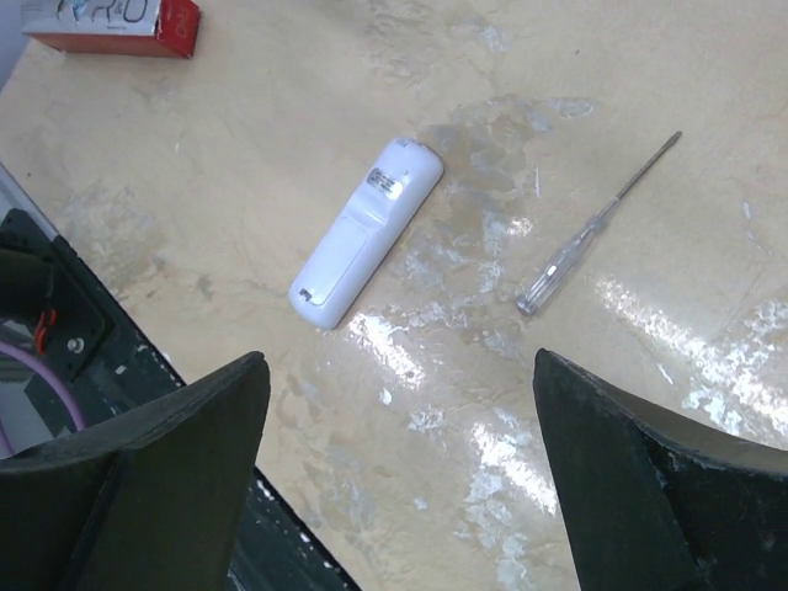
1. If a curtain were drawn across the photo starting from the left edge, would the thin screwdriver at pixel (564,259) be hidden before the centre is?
No.
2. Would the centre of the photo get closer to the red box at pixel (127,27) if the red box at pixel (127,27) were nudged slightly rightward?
Yes.
